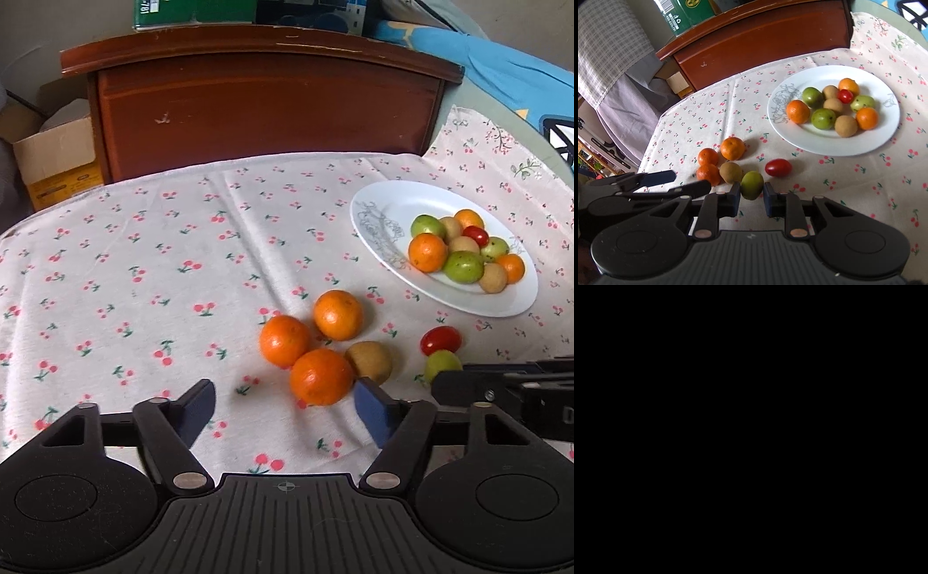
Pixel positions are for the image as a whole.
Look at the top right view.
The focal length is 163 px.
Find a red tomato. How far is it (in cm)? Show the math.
Position in the image: (778, 167)
Opposite edges: (765, 165), (791, 169)
Apparent size = sqrt((791 - 765)^2 + (169 - 165)^2) = 26 px
Real size: about 3.0 cm
Distance = focal length * real size / apparent size = 163 * 3.0 / 26 = 18.8 cm
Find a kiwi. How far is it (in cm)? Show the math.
Position in the image: (730, 172)
Opposite edges: (723, 178), (740, 166)
Apparent size = sqrt((740 - 723)^2 + (178 - 166)^2) = 21 px
Real size: about 2.6 cm
Distance = focal length * real size / apparent size = 163 * 2.6 / 21 = 20.2 cm
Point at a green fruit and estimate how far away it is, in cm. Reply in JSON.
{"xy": [752, 185], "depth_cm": 13.8}
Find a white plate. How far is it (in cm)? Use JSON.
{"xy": [825, 74], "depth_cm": 25.6}
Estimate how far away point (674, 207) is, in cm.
7.8
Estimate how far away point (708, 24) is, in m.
0.26
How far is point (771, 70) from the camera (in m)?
0.34
